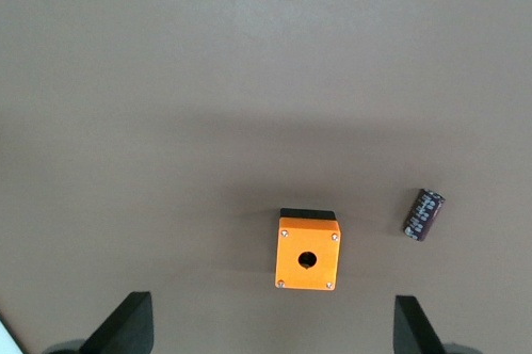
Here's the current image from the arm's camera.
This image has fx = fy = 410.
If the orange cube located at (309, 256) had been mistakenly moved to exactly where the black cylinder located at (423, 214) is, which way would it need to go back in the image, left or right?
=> left
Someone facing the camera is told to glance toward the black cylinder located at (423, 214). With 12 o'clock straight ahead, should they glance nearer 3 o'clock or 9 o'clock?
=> 9 o'clock
